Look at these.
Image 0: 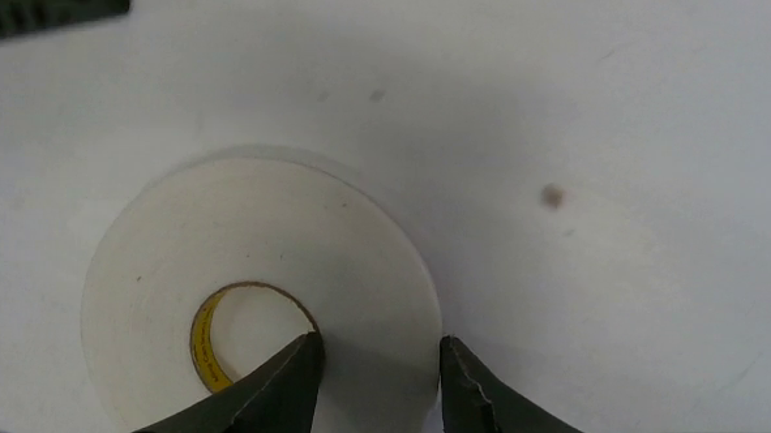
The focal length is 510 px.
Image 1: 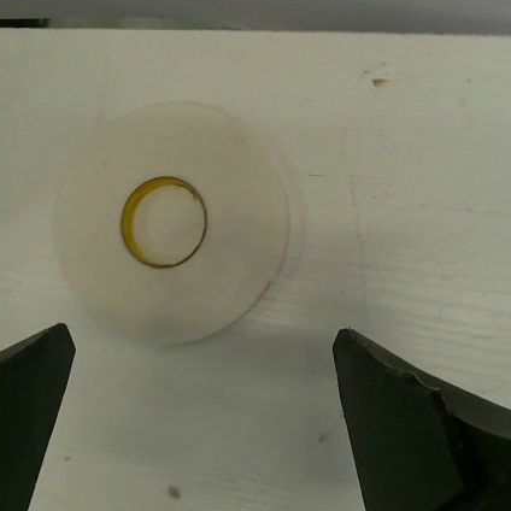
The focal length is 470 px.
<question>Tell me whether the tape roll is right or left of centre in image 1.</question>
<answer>left</answer>
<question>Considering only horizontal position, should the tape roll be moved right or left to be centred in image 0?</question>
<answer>right</answer>
